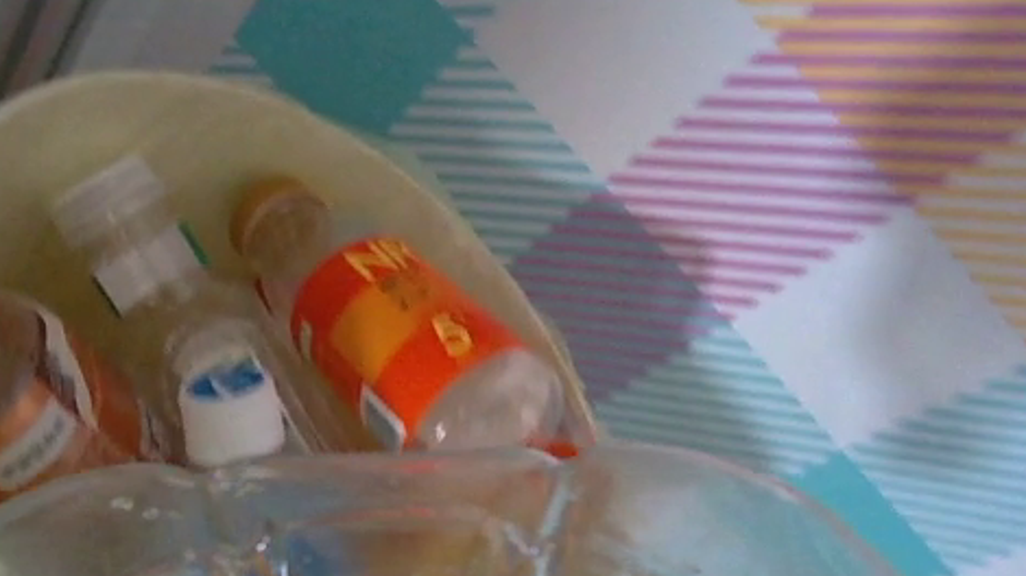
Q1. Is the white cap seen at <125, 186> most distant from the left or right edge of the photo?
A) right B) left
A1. A)

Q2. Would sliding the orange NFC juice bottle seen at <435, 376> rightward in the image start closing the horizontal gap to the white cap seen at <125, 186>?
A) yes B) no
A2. B)

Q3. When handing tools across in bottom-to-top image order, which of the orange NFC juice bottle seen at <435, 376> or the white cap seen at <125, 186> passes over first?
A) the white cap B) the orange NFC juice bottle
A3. B)

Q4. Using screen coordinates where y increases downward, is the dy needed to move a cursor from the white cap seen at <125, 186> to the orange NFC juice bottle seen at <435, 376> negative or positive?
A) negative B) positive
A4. B)

